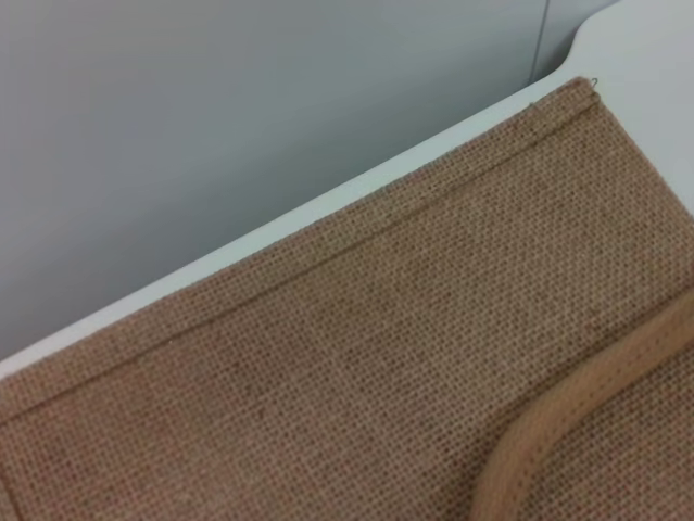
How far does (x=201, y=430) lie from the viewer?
208mm

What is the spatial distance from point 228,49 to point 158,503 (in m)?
0.164

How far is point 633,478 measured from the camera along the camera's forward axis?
7.94 inches

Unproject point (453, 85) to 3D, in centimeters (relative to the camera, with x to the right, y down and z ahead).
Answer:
(5.4, -8.9, 33.9)

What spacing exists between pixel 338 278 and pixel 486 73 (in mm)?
175

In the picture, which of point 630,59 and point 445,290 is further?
point 630,59

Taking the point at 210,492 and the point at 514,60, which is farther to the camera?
the point at 514,60

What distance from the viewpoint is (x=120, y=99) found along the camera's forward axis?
0.799 feet

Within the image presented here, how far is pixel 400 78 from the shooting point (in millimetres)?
316

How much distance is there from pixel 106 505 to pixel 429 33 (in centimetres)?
23.5

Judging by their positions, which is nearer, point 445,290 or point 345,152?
point 445,290

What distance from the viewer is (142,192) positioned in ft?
0.925

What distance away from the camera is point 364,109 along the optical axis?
0.317 metres

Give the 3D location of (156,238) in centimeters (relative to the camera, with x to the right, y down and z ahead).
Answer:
(-8.8, -1.0, 30.5)

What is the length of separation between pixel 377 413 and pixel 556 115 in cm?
12.8

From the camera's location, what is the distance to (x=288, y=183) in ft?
1.069

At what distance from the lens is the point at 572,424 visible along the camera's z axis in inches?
8.07
